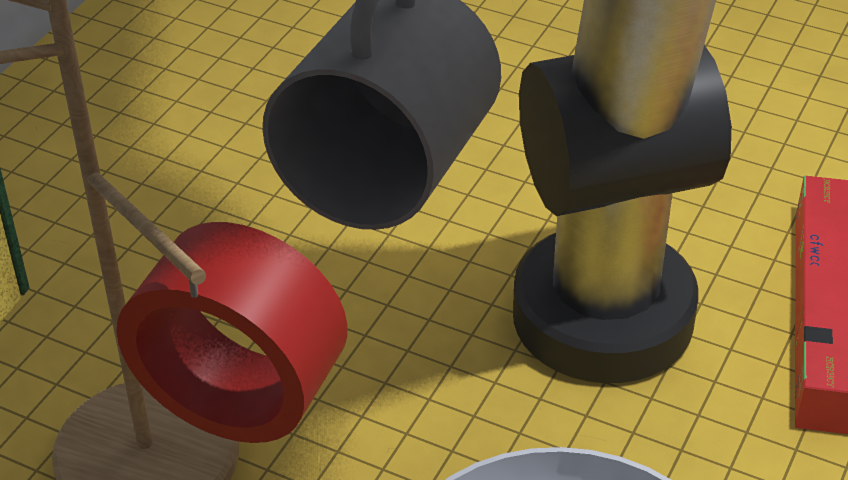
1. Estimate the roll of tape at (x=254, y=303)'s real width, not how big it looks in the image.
approximately 93 mm
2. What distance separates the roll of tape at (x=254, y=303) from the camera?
approximately 690 mm
